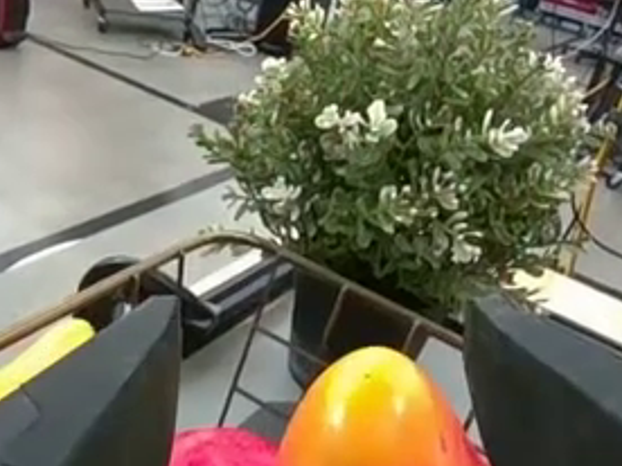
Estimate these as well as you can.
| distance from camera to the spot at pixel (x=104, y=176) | 2394mm |
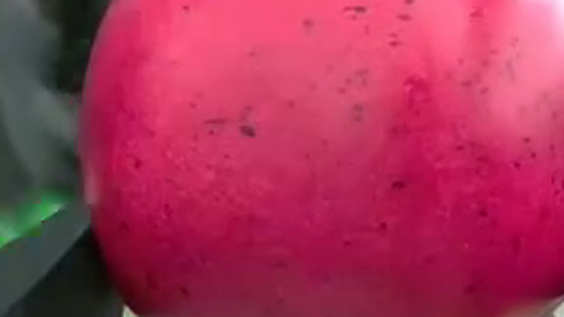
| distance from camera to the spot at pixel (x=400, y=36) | 70mm |
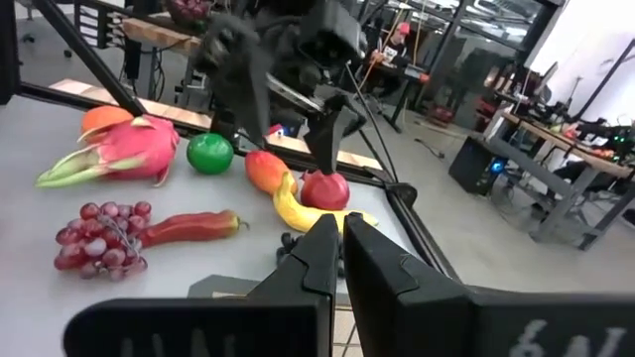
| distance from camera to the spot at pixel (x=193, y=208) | 460mm |
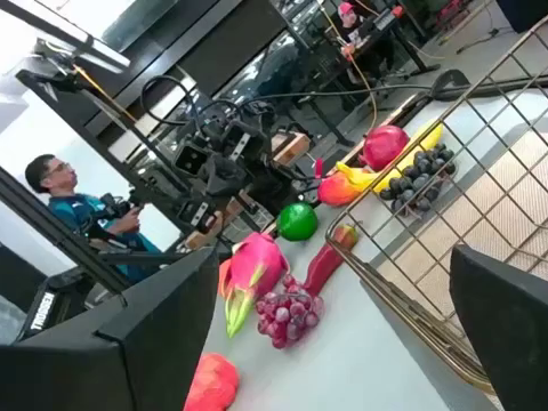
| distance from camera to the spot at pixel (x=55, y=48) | 3870mm |
